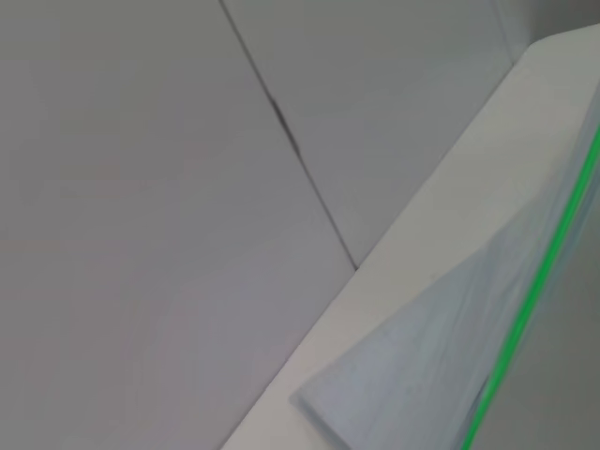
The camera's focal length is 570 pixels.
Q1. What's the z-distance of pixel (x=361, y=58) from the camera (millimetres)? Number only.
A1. 512

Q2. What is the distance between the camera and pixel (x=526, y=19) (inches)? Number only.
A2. 30.1

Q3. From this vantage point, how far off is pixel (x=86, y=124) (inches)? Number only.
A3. 12.0

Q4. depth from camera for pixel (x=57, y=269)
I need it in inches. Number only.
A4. 11.5

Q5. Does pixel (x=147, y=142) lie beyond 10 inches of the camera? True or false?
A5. True.

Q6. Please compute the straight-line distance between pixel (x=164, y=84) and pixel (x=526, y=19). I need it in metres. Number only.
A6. 0.599

